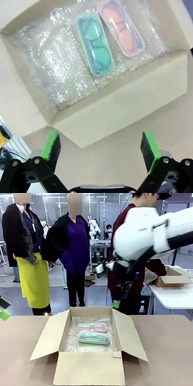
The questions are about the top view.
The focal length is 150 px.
Check whether the distance from the camera to the bubble wrap at (50, 68) exceeds 87 centimetres.
Answer: No.
Which sits further from the lens, the surface at (146, 110) or the surface at (177, 152)?
Answer: The surface at (177, 152).
Which has more distance from the camera: the surface at (151, 157) or the surface at (46, 130)?
Answer: The surface at (46, 130).
Find the distance between the surface at (151, 157) and the surface at (4, 77).
Answer: 32.8 centimetres.
What depth would a depth sensor at the camera report for the surface at (167, 73)?
Answer: 29.7 centimetres.
What depth does the camera see the surface at (97, 48) at?
Answer: 34.4 centimetres.
